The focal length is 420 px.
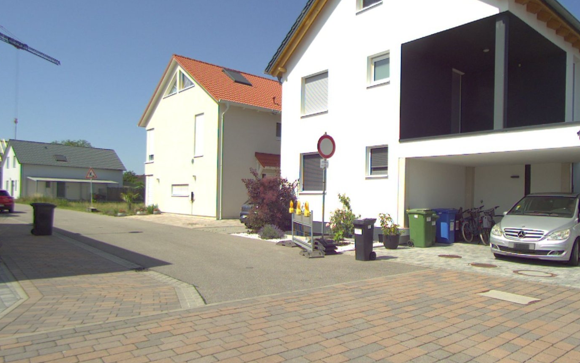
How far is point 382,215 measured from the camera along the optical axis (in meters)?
11.4

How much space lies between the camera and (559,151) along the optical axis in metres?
10.8

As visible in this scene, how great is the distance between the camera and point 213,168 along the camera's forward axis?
2123cm

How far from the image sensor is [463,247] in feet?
35.7

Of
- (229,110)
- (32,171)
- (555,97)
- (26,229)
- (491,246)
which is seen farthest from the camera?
(32,171)

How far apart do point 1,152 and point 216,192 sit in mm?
52251

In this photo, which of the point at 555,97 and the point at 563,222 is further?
the point at 555,97

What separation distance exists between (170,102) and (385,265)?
803 inches

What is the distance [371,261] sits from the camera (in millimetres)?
8777

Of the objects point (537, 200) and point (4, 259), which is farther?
point (537, 200)

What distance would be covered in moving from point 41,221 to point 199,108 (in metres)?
10.3

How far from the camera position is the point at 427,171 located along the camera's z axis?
44.7ft

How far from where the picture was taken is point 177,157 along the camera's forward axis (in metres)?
24.5

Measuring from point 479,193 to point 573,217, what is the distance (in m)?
5.81

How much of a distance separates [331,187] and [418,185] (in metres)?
3.04

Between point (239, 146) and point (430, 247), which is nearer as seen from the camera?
point (430, 247)

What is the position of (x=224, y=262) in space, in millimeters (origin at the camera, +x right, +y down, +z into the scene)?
(-1370, 1625, 8698)

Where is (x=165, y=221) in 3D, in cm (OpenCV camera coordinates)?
(-553, 171, 1879)

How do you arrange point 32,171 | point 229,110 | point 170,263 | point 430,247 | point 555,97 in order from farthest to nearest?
point 32,171
point 229,110
point 555,97
point 430,247
point 170,263

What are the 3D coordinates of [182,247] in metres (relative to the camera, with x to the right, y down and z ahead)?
(-2.76, 1.64, 10.79)

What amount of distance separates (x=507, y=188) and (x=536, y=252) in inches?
235

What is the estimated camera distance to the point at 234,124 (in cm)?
2194

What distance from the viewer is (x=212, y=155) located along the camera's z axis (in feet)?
70.5
